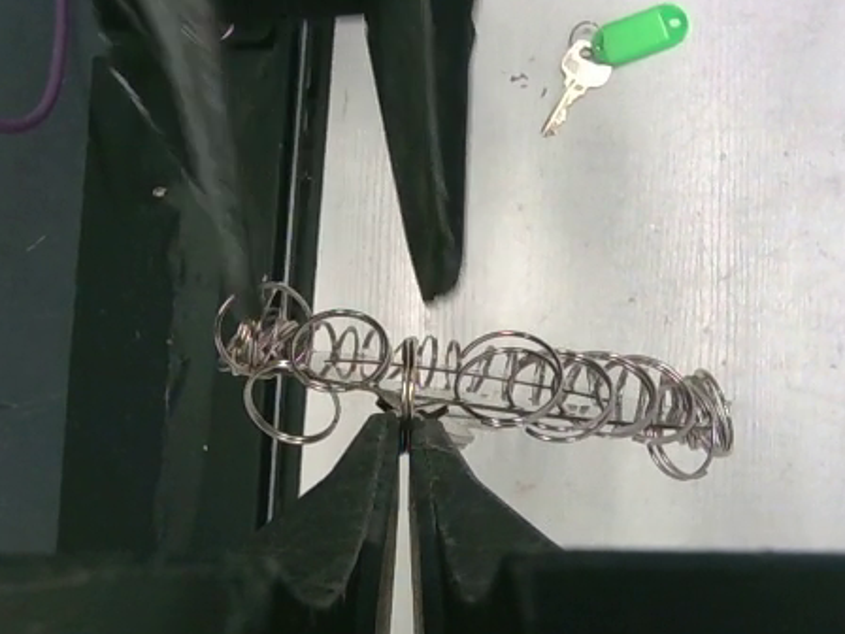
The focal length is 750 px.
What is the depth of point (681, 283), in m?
0.373
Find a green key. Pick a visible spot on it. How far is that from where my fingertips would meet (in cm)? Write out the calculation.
Where the fingertips would meet: at (404, 436), depth ~ 14.9 cm
Green key: at (651, 33), depth ~ 37.7 cm
Ahead = object depth - fingertip depth = 37.7 - 14.9 = 22.8 cm
Right of the fingertips ~ 12.2 cm
Down from the fingertips ~ -17.7 cm
Distance = sqrt(ahead**2 + right**2 + down**2) = sqrt(22.8**2 + 12.2**2 + (-17.7)**2) = 31.3 cm
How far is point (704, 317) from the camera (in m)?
0.370
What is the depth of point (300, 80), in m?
0.433
